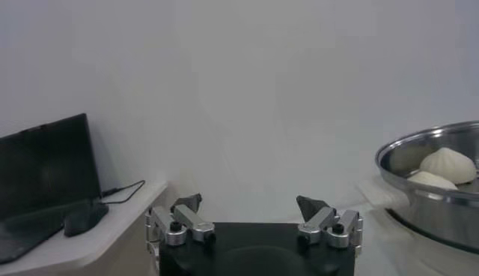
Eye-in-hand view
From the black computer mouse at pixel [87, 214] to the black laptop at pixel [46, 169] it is 34.5 cm.
